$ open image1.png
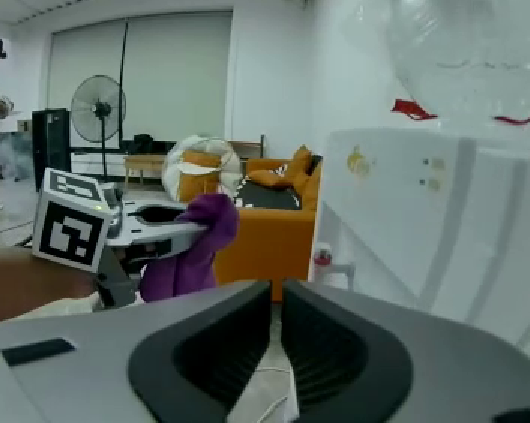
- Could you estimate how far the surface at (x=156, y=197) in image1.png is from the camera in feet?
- about 8.9 ft
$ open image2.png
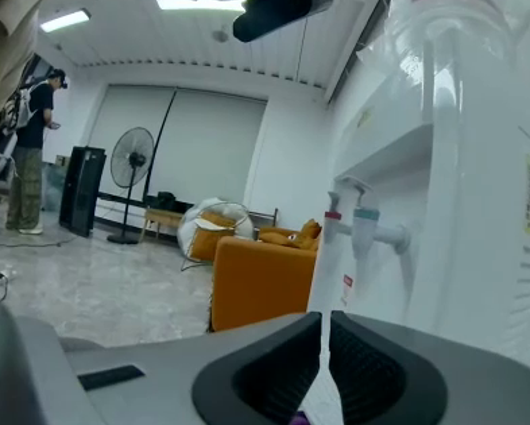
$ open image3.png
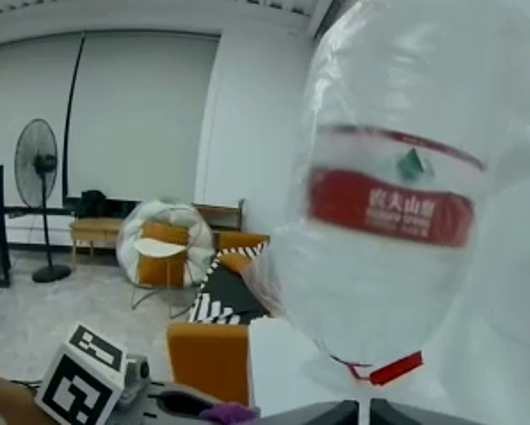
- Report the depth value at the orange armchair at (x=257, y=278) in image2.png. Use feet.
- about 2.6 ft
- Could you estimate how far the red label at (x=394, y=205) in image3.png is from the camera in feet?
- about 0.8 ft
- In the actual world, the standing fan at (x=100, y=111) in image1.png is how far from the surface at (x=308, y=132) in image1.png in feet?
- about 8.5 ft
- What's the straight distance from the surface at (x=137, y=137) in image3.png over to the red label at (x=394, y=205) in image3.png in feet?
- about 11.7 ft
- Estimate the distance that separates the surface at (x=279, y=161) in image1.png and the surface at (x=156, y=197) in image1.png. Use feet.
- about 5.2 ft
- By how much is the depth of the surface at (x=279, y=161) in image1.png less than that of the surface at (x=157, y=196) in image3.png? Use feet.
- 3.4 ft
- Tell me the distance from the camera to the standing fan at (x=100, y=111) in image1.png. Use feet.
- about 7.3 ft
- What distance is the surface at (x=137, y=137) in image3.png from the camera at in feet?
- about 10.8 ft
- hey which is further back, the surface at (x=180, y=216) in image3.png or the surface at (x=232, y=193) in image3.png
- the surface at (x=232, y=193) in image3.png
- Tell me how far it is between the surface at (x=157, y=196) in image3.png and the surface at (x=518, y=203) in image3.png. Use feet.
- about 11.6 ft
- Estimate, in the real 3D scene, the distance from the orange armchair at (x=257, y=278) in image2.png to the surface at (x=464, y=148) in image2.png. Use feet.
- about 2.6 ft
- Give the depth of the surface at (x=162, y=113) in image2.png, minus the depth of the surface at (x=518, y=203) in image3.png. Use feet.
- 10.6 ft
